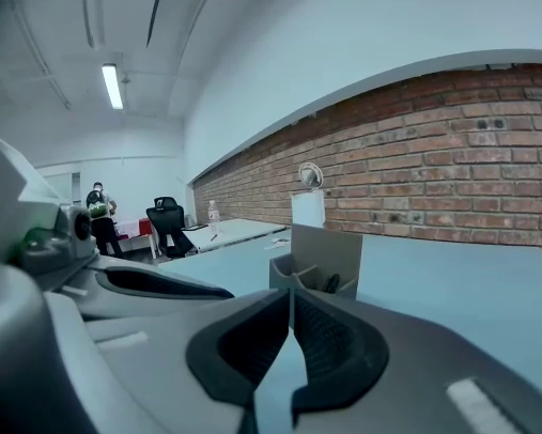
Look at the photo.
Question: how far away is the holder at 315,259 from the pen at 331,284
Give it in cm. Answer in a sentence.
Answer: The vector from the pen at 331,284 to the holder at 315,259 has a length of 9cm.

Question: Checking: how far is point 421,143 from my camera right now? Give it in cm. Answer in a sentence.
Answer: Point 421,143 lies at roughly 42cm from the camera.

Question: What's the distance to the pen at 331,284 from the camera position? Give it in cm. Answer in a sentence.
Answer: The pen at 331,284 has a depth from the camera of 17cm.

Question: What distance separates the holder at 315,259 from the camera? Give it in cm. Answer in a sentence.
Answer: Looking through the camera, the holder at 315,259 is about 26cm away.

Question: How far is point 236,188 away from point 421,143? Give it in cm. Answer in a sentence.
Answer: The direct distance between point 236,188 and point 421,143 works out to 156cm.

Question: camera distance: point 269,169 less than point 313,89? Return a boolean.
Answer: False

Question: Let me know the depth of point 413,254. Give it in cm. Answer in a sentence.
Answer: The range from the camera to point 413,254 is 38cm.

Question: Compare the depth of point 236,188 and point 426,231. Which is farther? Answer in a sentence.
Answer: Given point 236,188 and point 426,231, the farther one from the lens is point 236,188.

